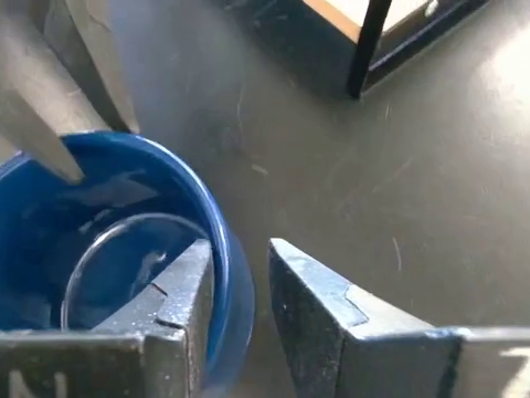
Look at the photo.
Is the gap between the fingertips and the bright blue coffee mug at x=72, y=243 smaller than 20 cm?
yes

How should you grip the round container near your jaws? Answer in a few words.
Pinch its rim gently, keeping it level

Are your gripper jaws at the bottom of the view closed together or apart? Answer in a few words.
Apart, with a gap between them

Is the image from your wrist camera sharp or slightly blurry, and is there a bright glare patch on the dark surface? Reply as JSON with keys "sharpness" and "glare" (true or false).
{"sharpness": "slightly blurry", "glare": true}

